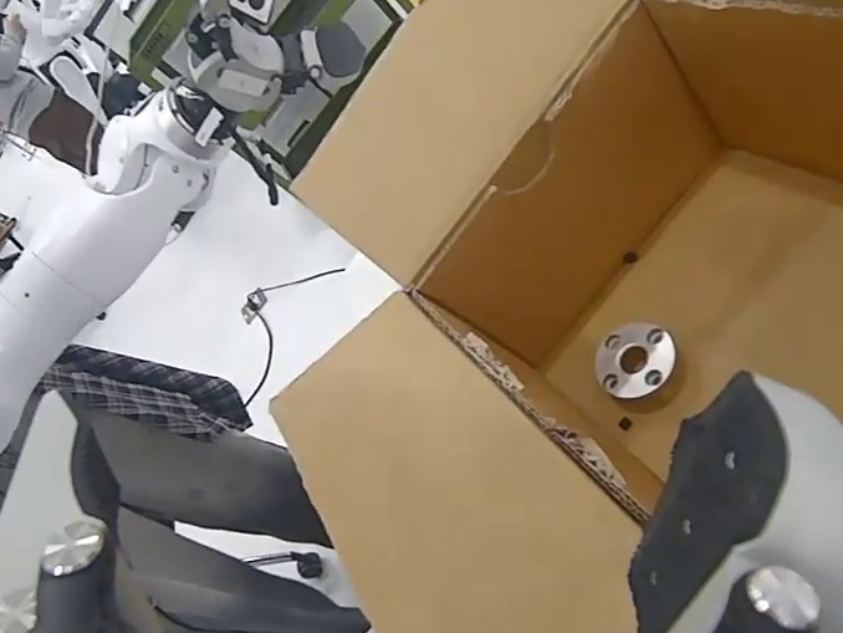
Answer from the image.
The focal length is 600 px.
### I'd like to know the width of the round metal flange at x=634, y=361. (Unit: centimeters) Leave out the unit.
5.6

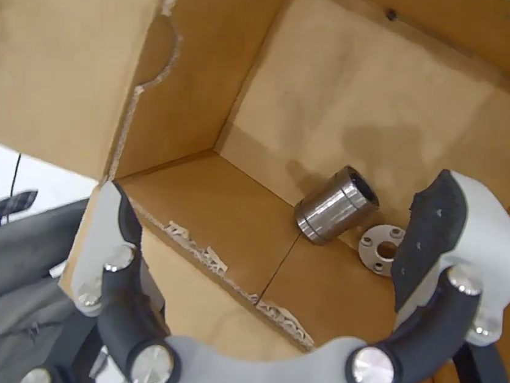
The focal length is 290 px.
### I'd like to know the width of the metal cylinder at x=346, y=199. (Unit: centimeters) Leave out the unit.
4.6

